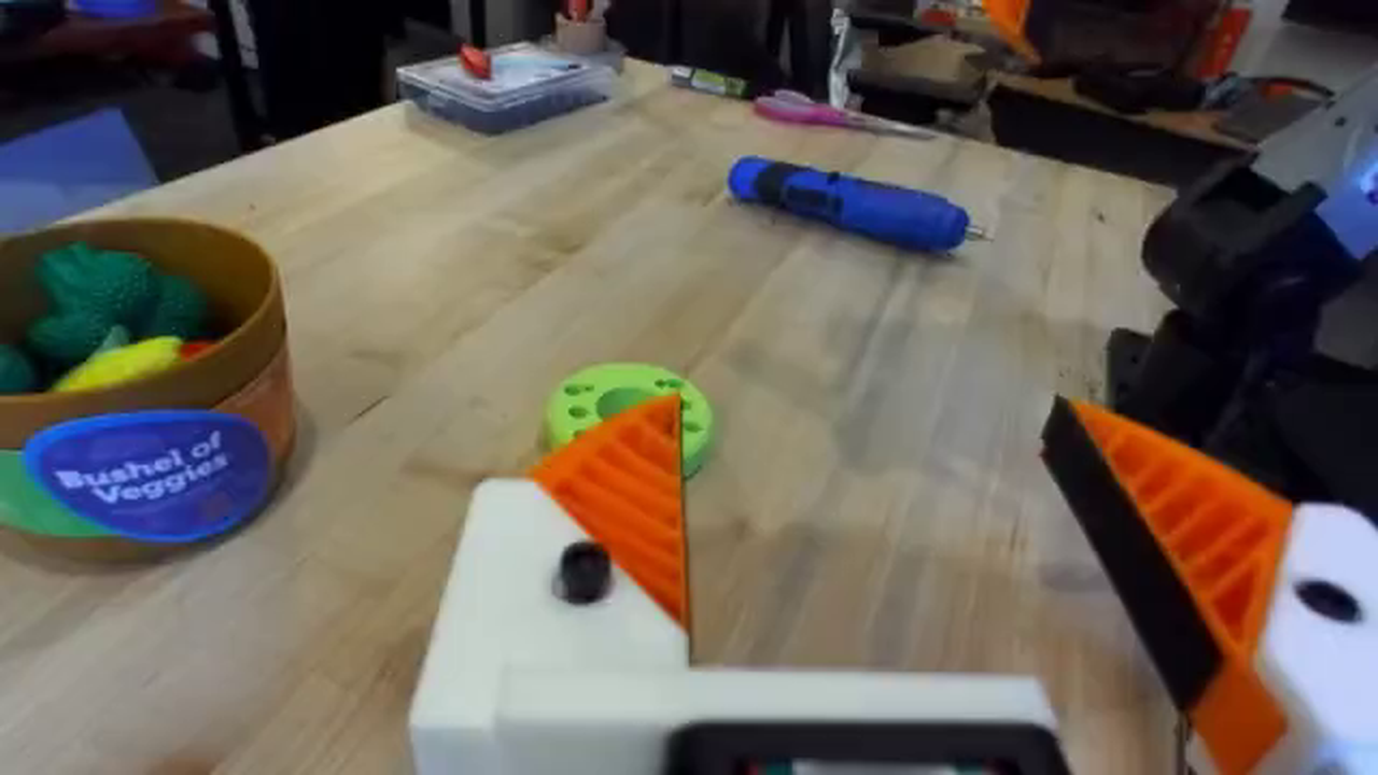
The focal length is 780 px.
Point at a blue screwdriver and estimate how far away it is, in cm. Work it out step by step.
Location: (849, 205)
Opposite edges: (728, 174), (968, 234)
Apparent span = sqrt((968 - 728)^2 + (234 - 174)^2) = 247 px
Actual span ≈ 20.7 cm
Distance from the camera = focal length * actual span / apparent span = 780 * 20.7 / 247 = 65.4 cm
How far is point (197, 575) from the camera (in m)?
0.326
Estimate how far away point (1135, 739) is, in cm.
31.5
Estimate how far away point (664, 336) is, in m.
0.511
